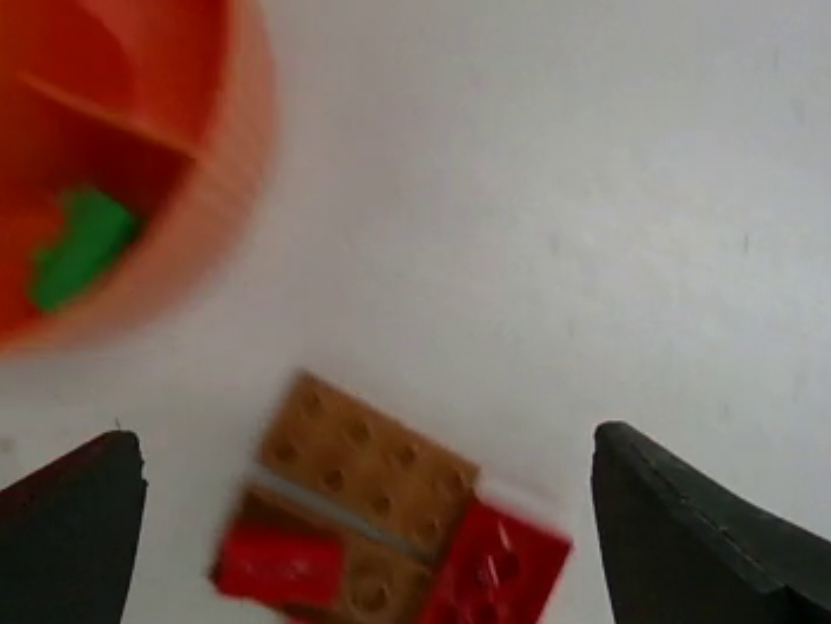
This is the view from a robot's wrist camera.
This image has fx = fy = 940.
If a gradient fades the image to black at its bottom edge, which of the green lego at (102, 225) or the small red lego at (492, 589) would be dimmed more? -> the small red lego
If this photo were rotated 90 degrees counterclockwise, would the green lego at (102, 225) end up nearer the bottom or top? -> bottom
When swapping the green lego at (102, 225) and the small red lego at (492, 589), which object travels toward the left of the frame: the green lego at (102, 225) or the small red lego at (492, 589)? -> the small red lego
